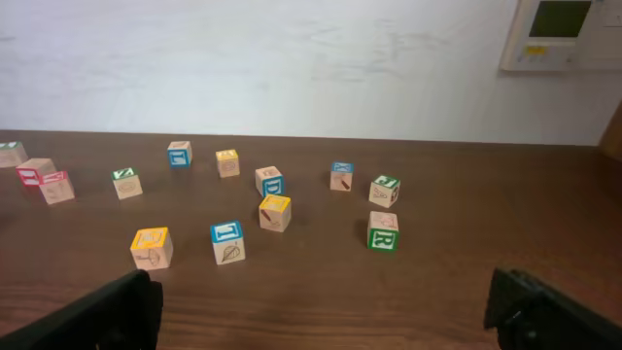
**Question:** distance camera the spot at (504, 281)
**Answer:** 0.081m

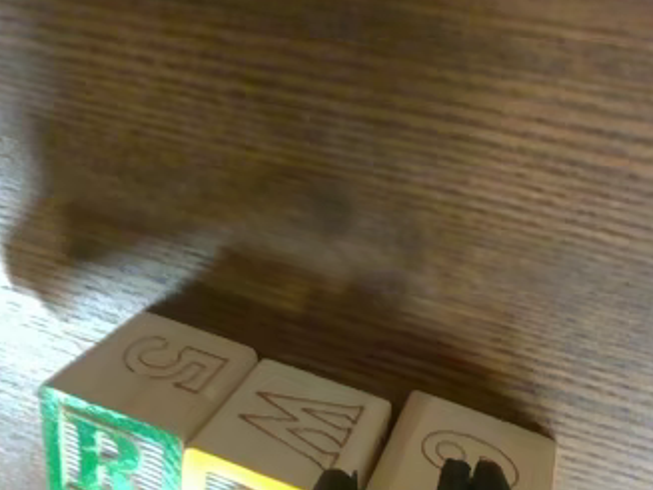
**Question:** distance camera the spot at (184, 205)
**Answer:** 0.132m

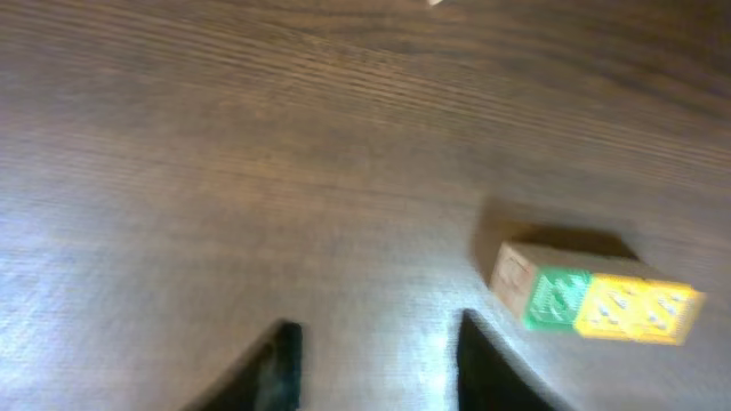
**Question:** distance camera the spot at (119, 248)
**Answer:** 0.155m

